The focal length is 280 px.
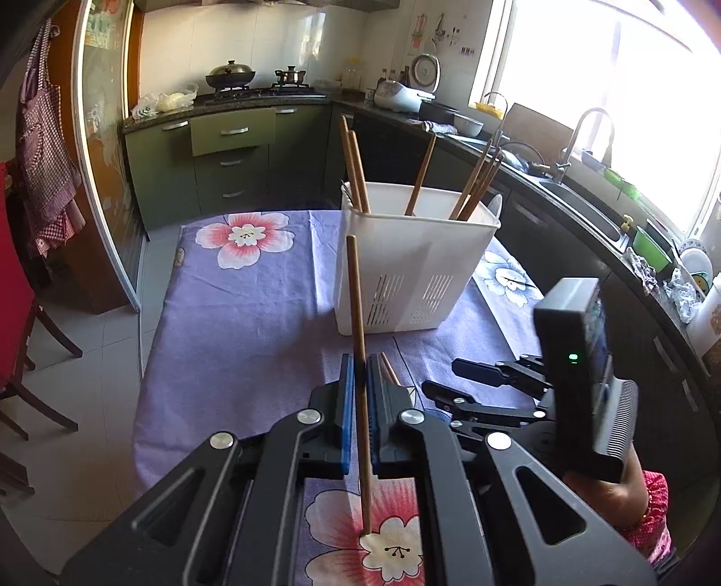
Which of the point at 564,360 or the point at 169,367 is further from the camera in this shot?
the point at 169,367

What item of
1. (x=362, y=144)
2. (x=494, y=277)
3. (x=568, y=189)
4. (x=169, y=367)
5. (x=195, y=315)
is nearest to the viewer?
(x=169, y=367)

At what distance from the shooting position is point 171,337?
26.8cm

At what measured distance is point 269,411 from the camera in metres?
0.236

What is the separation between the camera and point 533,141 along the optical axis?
0.979 m

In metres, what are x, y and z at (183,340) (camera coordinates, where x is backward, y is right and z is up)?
(-0.270, -0.201, -0.051)

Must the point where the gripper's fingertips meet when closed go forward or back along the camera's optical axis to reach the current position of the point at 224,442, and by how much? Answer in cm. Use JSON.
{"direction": "back", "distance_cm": 7.0}

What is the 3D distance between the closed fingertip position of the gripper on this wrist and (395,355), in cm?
18.2

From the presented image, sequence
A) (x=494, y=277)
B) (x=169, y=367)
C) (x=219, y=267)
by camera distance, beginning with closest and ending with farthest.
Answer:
(x=169, y=367) < (x=219, y=267) < (x=494, y=277)

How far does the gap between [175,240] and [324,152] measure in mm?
1137

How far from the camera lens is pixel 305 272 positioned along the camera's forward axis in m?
0.378

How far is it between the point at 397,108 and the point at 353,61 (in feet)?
3.248

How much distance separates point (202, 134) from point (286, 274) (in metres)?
1.304

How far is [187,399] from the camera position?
22.4cm

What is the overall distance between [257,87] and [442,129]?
149.5cm

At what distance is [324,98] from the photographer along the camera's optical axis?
54.68 inches

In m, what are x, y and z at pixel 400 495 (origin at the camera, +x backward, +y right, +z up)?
(-0.196, 0.037, -0.176)

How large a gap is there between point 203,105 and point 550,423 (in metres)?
1.798

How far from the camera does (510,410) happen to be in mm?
154

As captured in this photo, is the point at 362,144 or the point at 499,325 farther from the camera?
the point at 362,144

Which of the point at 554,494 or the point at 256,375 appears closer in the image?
the point at 554,494

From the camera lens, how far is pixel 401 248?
226 mm

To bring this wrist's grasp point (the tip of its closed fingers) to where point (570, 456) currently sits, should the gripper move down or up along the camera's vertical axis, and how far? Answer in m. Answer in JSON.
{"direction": "down", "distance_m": 0.055}

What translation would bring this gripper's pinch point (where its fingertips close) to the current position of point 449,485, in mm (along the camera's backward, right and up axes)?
(82, 20, -7)

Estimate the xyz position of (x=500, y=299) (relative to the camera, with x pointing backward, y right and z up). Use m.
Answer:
(-0.403, 0.227, -0.006)

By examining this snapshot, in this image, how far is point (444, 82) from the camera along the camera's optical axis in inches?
51.30

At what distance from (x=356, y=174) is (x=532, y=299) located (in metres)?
0.401
